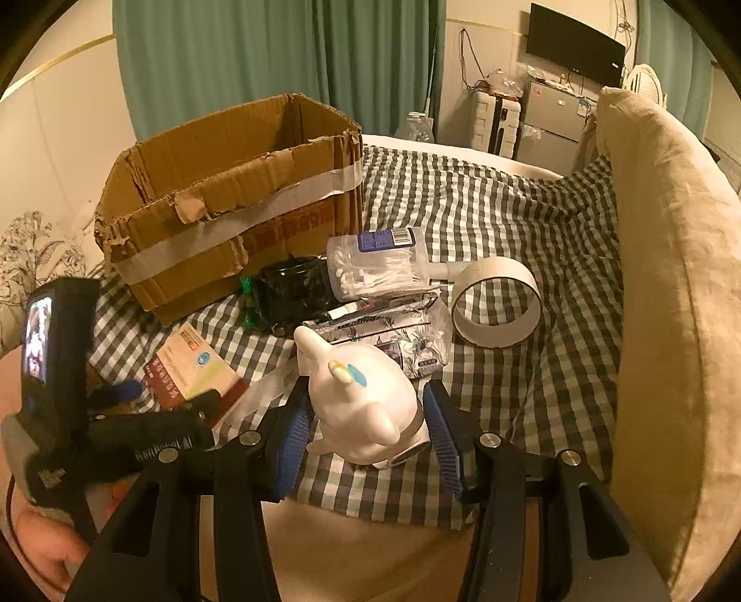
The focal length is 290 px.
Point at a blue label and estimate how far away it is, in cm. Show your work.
Pixel: (399, 237)
Opposite edges: (358, 243), (414, 236)
Size in the image = sqrt((414 - 358)**2 + (243 - 236)**2) = 56 px
Real size ~ 4.9 cm
Distance from the camera = focal length * real size / size in the image = 290 * 4.9 / 56 = 25.4 cm
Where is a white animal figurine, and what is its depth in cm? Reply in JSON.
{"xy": [364, 400], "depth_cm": 9.3}
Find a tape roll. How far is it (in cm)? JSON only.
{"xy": [492, 268], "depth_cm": 20.5}
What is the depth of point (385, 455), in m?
0.10
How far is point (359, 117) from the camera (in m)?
1.86
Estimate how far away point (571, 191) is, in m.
0.36
